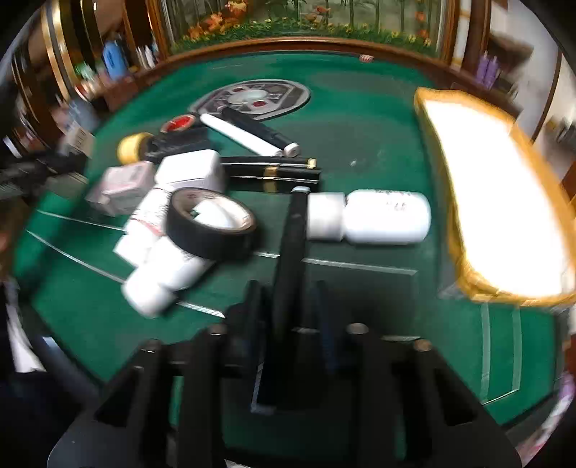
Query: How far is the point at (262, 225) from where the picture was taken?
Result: Looks like 16.2 cm.
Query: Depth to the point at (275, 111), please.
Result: Looks like 26.0 cm.
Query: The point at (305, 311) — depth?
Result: The camera is 12.6 cm from the point at (305, 311).
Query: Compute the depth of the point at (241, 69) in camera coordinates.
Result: That's 42.0 cm.
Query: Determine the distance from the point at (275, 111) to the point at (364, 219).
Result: About 21.3 cm.
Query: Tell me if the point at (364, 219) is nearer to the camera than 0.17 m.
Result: Yes
